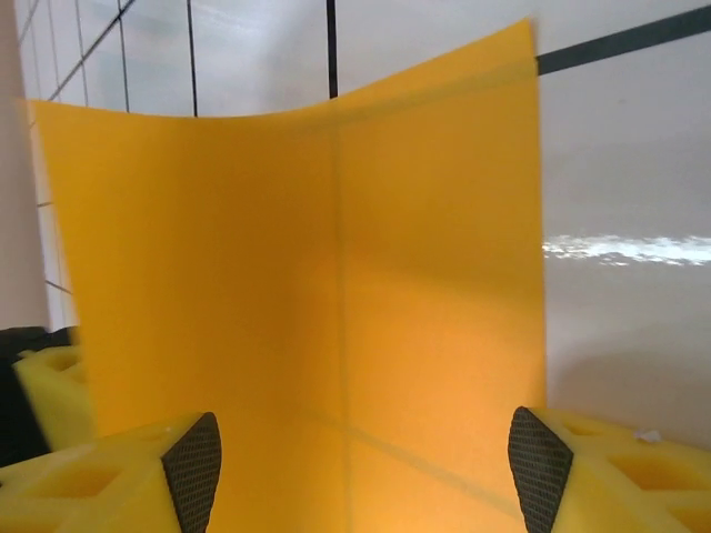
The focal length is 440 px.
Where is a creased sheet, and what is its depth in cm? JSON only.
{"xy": [334, 289], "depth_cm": 14.1}
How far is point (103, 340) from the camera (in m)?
0.121
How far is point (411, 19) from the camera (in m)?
0.111
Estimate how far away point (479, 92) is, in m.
0.099
